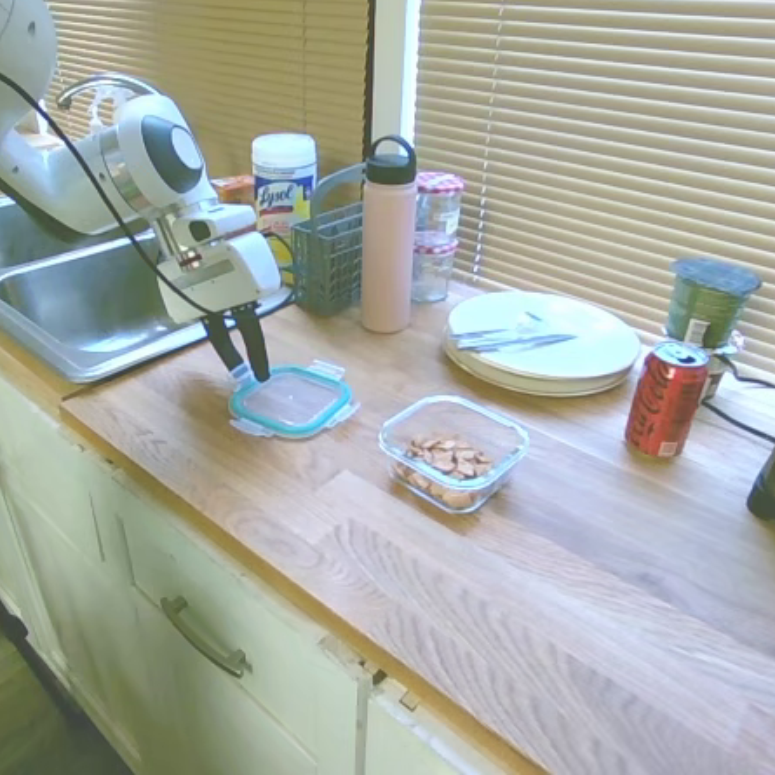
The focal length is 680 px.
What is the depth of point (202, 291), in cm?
82.3
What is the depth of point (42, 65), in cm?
49.5
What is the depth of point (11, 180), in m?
0.625
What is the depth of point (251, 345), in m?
0.813
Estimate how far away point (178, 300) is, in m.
0.868
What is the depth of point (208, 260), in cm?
79.0
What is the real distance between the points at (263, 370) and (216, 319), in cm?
9.0
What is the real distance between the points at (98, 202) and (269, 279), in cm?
19.3
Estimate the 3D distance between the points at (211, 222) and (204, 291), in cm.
10.9
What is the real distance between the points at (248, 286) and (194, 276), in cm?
10.3
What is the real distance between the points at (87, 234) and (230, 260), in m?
0.153
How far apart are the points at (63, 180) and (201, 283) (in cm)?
19.7
